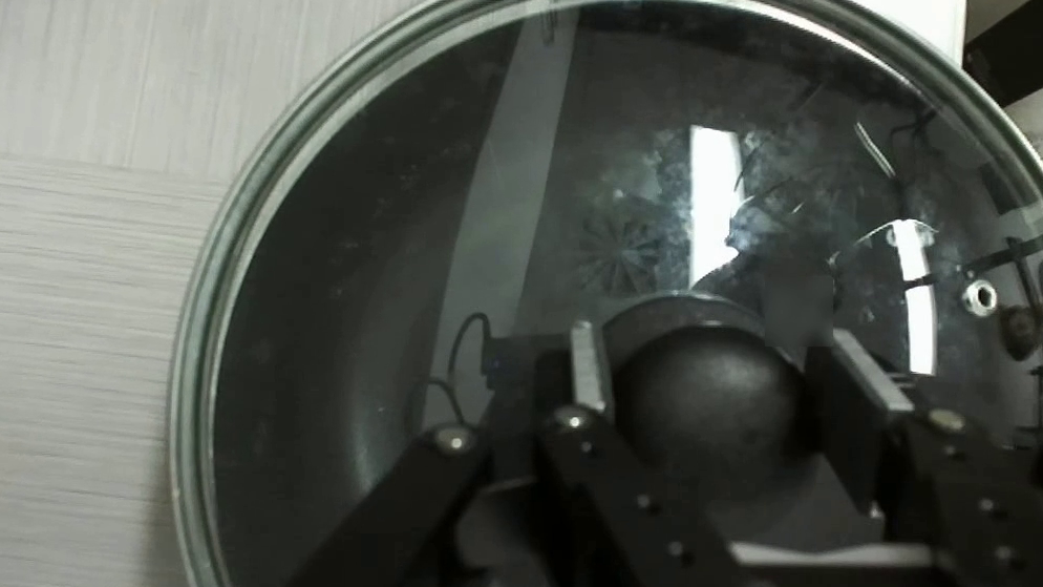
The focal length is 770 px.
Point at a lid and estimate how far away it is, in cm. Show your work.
Pixel: (639, 128)
Opposite edges: (180, 348), (1027, 146)
Span in the image = sqrt((1027 - 180)^2 + (348 - 146)^2) = 871 px
Actual span ≈ 21.8 cm
Depth = focal length * actual span / span in the image = 770 * 21.8 / 871 = 19.3 cm
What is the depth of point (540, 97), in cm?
19.5
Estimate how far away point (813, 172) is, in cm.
20.0
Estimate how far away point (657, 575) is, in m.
0.086
